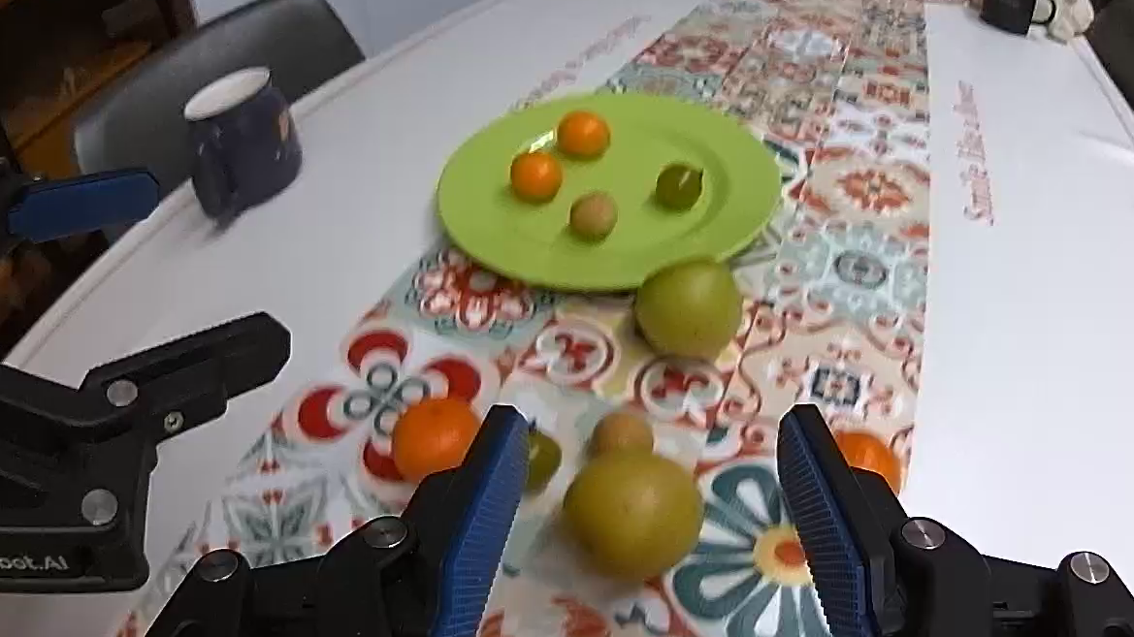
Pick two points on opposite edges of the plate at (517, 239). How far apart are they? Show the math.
Real span ≈ 21.6 cm
Edge pixels: (437, 191), (779, 191)
Span in the image = 779 - 437 = 342 px
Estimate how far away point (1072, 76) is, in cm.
63.6
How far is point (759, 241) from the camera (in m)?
0.359
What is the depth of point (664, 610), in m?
0.197
